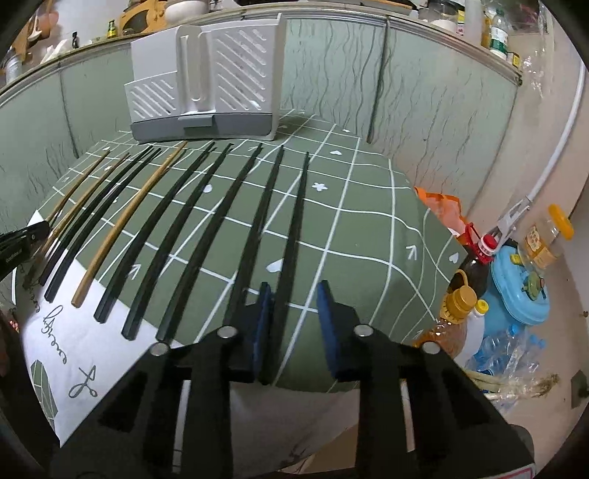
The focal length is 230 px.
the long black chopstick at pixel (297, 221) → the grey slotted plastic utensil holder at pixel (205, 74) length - 0.236 m
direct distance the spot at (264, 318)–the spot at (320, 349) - 0.040 m
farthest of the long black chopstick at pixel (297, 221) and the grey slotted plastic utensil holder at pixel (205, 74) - the grey slotted plastic utensil holder
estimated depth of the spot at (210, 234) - 0.160 m
